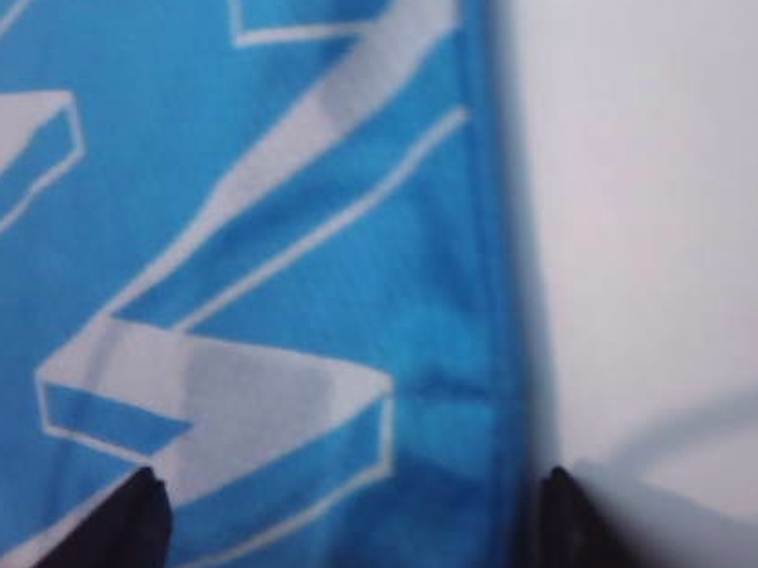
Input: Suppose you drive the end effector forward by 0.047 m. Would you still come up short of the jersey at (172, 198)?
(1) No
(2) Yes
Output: 2
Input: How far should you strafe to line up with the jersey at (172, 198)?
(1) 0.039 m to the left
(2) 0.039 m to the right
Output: 1
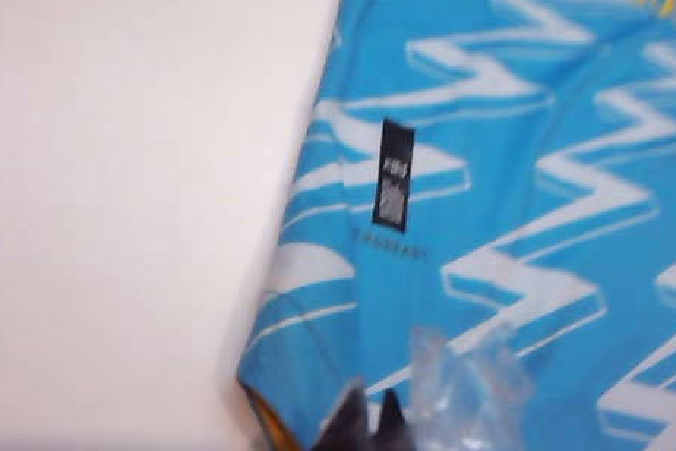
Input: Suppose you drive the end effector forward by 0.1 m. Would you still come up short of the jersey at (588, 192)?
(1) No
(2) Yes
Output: 2
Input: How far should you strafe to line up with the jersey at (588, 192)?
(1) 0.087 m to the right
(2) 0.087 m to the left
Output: 1
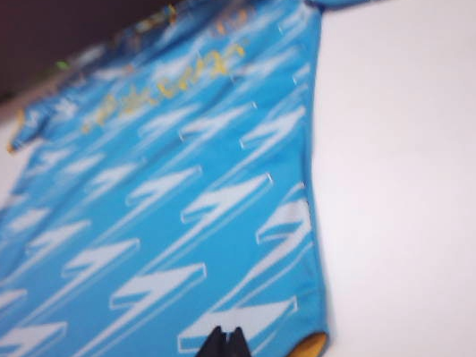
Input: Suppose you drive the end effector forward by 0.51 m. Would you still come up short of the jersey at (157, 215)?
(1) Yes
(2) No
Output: 2
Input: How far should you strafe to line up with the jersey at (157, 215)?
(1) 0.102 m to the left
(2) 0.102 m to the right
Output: 1
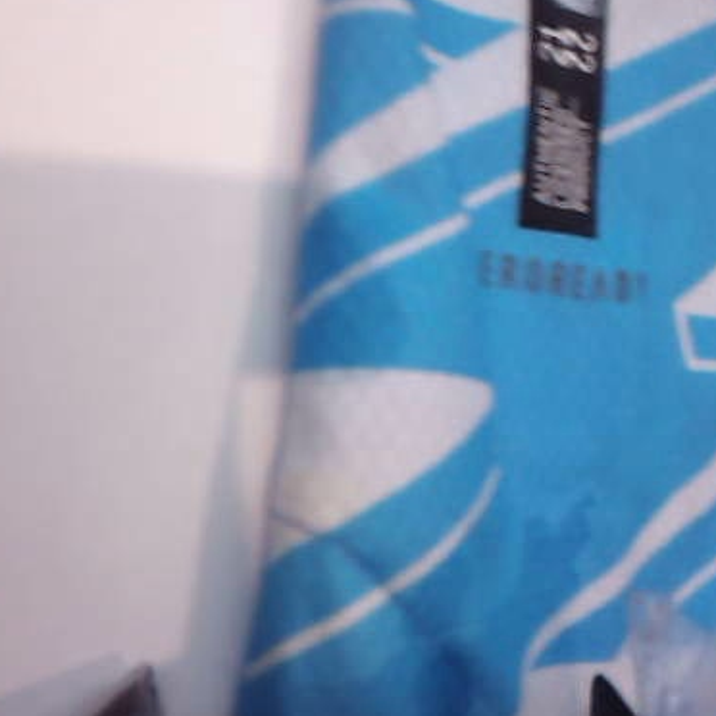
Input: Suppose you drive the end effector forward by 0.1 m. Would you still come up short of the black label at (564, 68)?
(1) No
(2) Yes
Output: 1
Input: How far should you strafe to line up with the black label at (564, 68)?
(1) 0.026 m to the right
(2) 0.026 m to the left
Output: 1
